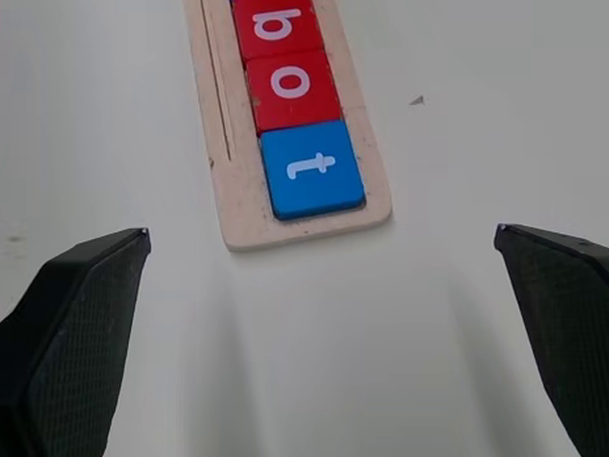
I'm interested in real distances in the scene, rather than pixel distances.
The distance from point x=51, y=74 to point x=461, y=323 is eighteen centimetres.
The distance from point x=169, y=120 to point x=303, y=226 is seven centimetres.
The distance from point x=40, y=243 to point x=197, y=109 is seven centimetres.
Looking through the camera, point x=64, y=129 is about nineteen centimetres away.
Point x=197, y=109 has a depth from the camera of nineteen centimetres.
